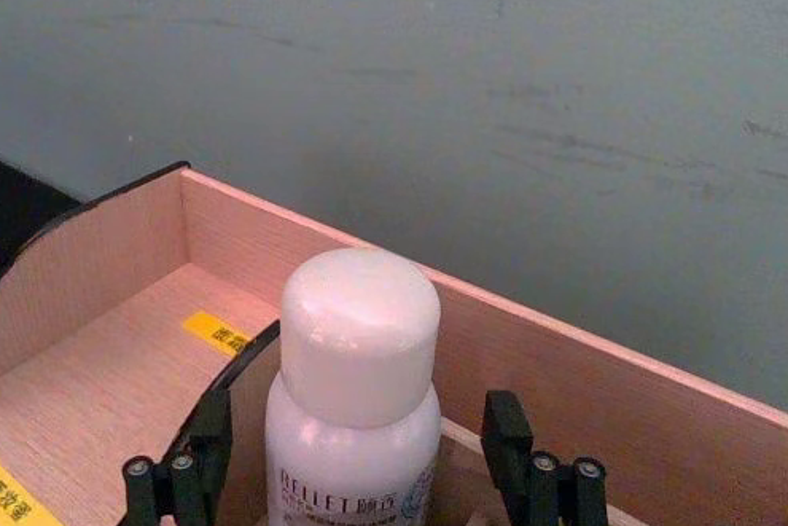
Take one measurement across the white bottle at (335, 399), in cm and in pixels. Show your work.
Real size ~ 4.1 cm
Edges: (268, 399), (436, 399)
Size in pixels = 436 - 268 = 168 px
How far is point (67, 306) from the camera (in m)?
0.27
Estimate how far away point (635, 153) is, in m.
0.27
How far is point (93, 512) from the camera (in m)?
0.21
